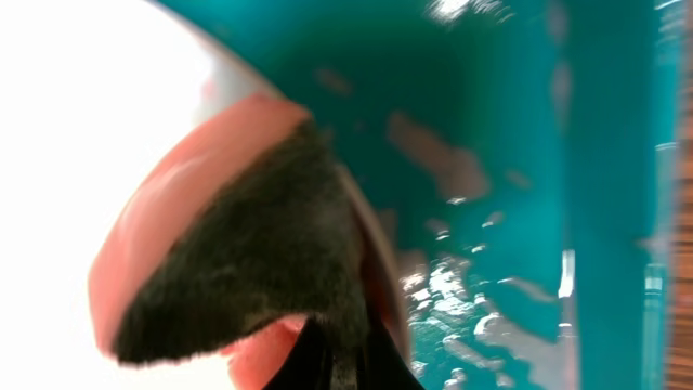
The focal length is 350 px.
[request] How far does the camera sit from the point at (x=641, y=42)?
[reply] 7.3 cm.
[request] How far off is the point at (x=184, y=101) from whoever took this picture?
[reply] 9.2 cm.
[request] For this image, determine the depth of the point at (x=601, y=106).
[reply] 7.9 cm.
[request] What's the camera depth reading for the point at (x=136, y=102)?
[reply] 9.4 cm.
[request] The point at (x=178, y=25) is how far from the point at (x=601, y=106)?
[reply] 10.2 cm.
